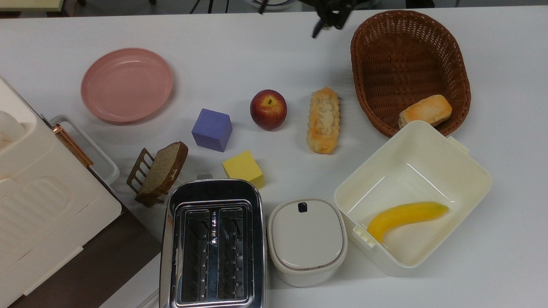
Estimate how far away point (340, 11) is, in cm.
64.1
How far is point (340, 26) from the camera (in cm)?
66.9
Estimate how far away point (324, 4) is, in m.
0.654
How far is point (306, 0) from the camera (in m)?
0.637
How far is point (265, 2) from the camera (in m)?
0.659
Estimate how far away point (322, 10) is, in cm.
63.9
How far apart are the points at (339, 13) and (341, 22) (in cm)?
1.8
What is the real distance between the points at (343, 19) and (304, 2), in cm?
6.2
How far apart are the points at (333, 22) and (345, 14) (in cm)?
3.1
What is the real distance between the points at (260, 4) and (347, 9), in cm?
13.8
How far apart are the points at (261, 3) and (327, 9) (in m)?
0.103
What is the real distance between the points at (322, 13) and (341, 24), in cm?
3.7
